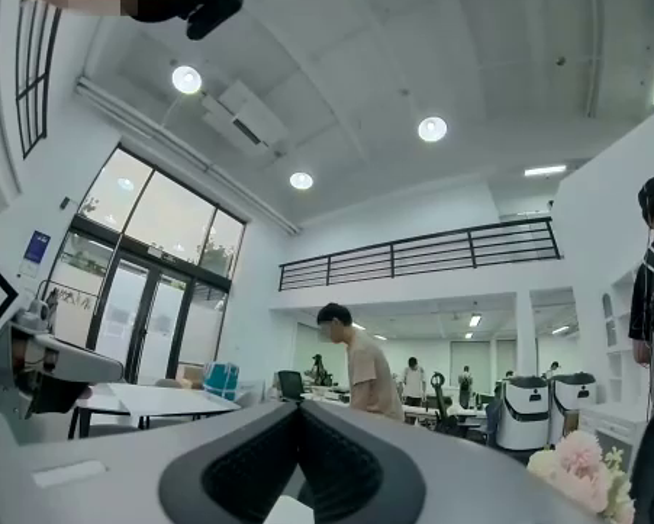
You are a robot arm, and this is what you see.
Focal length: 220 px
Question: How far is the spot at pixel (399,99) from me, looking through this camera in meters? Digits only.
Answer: 3.67

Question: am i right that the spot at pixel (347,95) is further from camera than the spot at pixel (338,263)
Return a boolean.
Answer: false

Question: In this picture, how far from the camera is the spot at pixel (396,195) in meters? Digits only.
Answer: 4.70

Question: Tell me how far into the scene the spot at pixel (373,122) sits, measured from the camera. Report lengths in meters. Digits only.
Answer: 4.17

